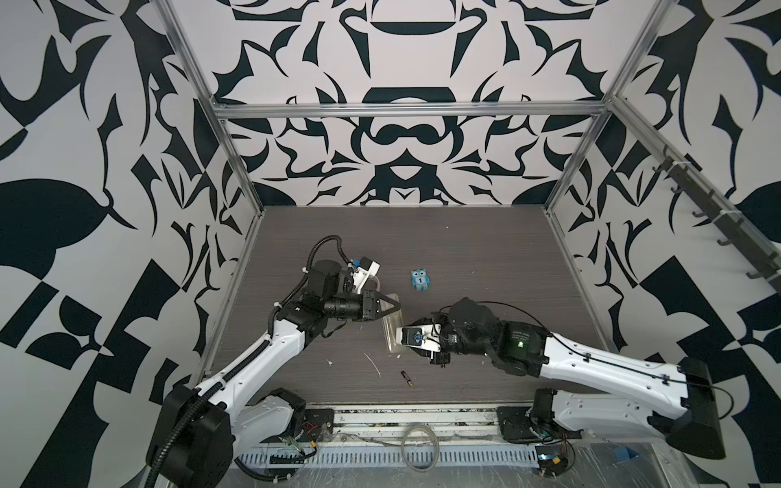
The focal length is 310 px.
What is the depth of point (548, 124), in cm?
101.1
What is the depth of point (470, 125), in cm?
100.2
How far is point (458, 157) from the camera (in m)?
1.107
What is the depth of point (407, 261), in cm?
105.9
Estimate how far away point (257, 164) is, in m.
1.124
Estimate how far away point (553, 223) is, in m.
1.247
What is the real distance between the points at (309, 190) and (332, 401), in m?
0.761
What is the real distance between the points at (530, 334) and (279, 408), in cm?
50.1
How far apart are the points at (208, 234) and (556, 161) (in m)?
1.206
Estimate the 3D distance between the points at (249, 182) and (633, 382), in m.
1.217
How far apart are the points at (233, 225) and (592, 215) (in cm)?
124.6
